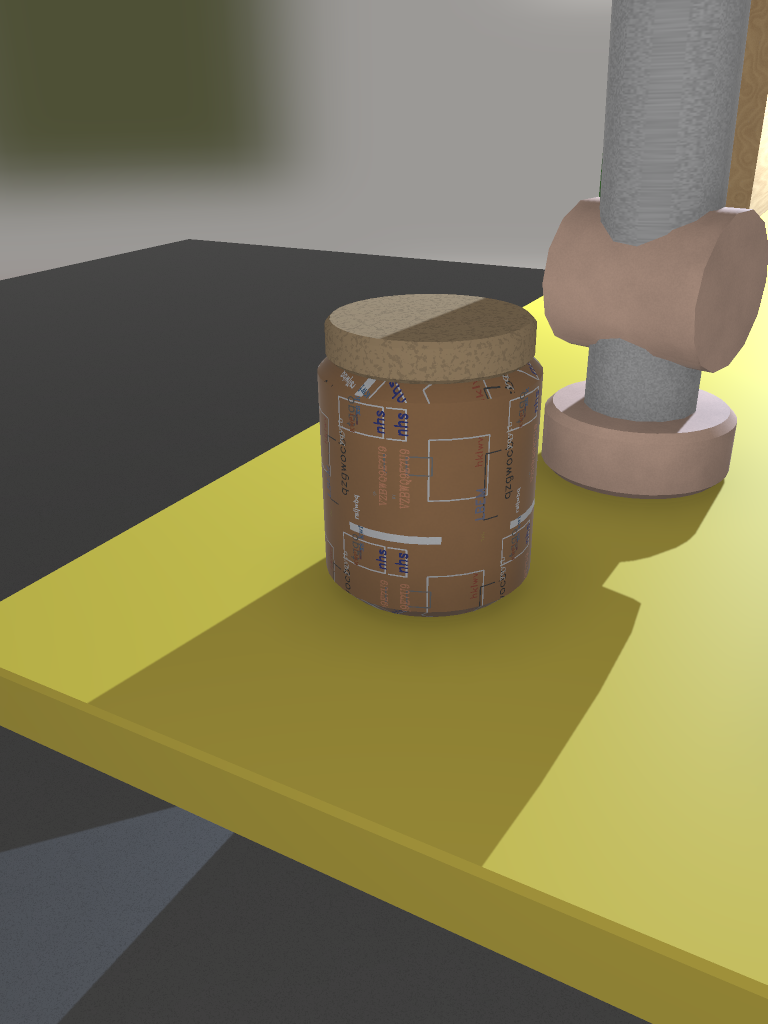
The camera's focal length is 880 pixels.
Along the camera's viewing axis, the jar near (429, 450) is 0.310 m out.
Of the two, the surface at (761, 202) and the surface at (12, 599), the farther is the surface at (761, 202).
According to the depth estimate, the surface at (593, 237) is 0.423 m from the camera.
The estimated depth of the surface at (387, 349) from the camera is 0.301 m.
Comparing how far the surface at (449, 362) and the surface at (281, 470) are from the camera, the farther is the surface at (281, 470).
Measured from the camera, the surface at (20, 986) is 1.050 m away.
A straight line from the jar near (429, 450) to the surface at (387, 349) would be 0.038 m long.
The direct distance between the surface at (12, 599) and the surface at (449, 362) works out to 0.205 m.
